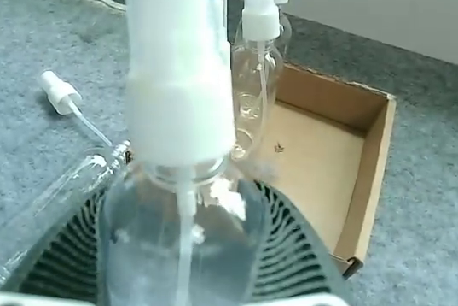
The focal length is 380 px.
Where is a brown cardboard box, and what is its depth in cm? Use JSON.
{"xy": [326, 141], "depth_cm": 32.1}
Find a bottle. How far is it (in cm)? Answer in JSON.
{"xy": [257, 63], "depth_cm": 24.7}
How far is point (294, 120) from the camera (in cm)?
33.6
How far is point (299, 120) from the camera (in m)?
0.338
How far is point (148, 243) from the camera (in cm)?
9.5
